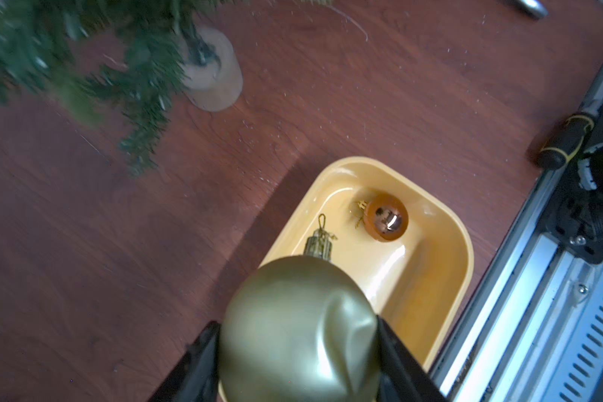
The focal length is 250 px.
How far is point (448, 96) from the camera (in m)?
0.342
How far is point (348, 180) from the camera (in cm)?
30.3
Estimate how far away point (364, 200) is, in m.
0.310
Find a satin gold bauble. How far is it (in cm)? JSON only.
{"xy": [297, 341], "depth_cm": 7.0}
